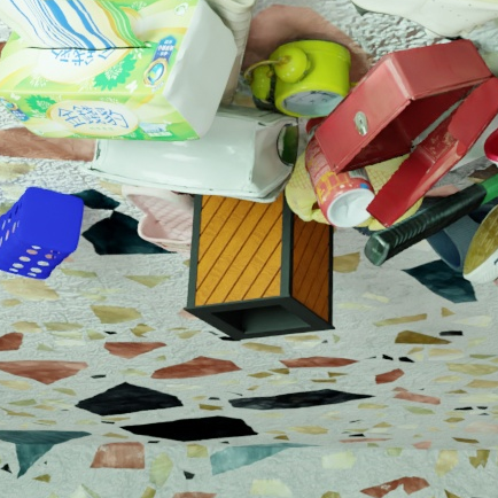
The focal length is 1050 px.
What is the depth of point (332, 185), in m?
1.101
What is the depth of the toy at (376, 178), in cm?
122.7
